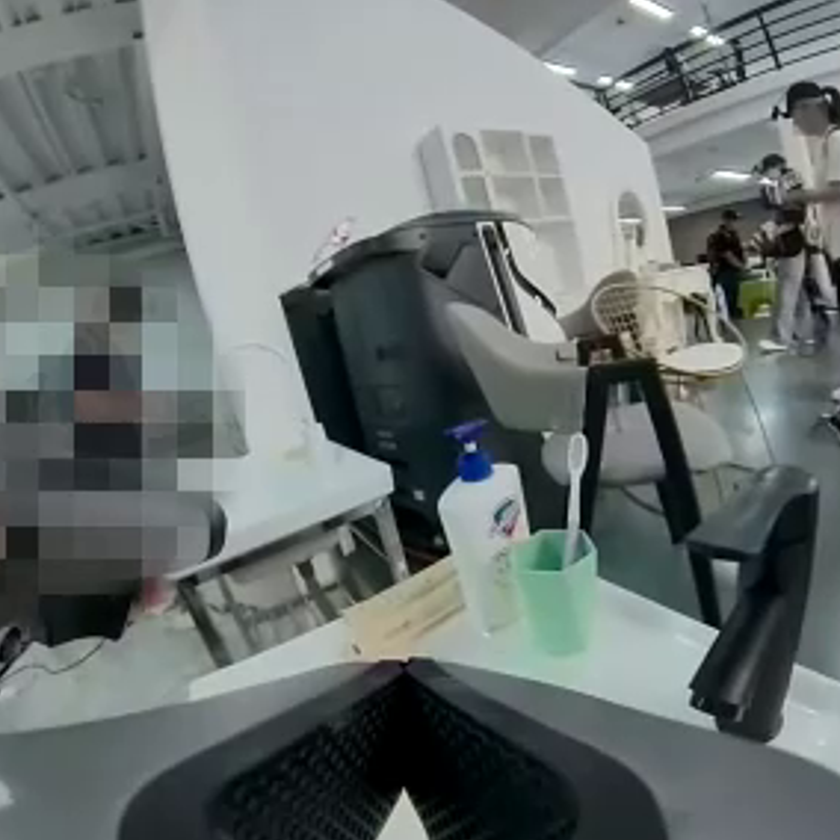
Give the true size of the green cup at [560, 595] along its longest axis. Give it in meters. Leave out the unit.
0.109

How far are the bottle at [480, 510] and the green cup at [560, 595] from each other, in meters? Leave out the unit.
0.099

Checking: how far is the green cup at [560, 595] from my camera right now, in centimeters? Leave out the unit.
33.6

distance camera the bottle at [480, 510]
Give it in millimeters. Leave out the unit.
387

